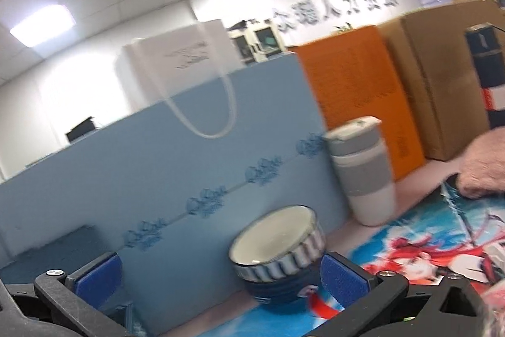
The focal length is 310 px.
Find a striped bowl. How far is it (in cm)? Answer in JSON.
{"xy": [276, 254], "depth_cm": 30.9}
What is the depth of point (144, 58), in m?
0.36
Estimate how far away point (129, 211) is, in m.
0.36
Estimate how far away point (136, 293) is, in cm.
36.6
